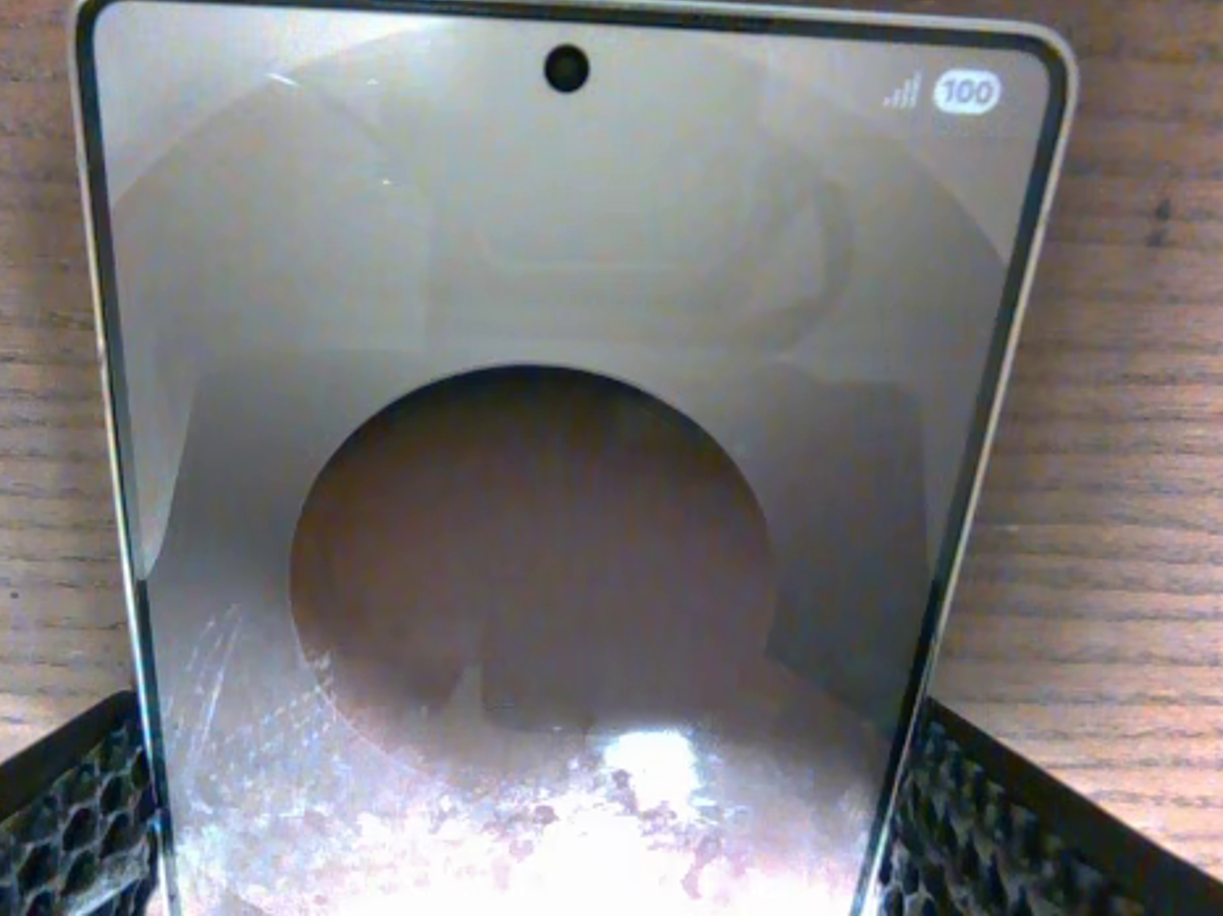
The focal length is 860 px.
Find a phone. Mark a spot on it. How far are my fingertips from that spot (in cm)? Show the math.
Where the fingertips would meet: pixel (512, 748), depth ≈ 9.5 cm
Phone: pixel (562, 258), depth ≈ 7.4 cm
Ahead = object depth - fingertip depth = 7.4 - 9.5 = -2.1 cm
Right of the fingertips ≈ 0.5 cm
Down from the fingertips ≈ -5.0 cm
Distance = √(ahead² + right² + down²) = √((-2.1)² + 0.5² + (-5.0)²) = 5.4 cm
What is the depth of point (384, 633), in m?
0.087
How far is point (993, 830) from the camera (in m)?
0.074
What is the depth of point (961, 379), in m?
0.080
